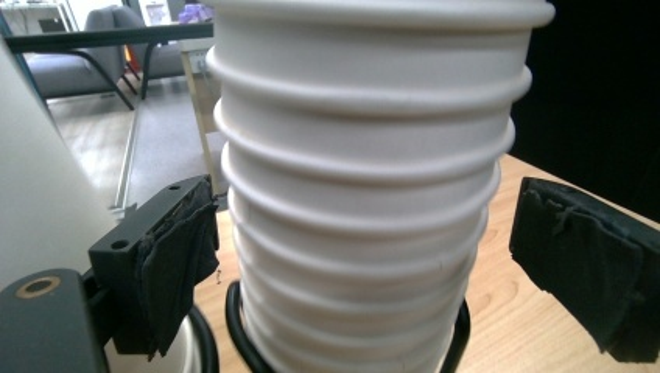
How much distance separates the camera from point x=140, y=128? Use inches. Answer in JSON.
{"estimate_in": 97.3}
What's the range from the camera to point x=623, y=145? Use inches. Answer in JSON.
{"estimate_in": 37.7}
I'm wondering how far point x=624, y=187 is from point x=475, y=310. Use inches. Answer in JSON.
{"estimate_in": 39.8}
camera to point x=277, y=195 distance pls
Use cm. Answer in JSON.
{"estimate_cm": 6.8}
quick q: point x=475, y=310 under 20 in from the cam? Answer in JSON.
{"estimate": true}
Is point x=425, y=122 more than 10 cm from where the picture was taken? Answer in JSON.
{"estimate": false}
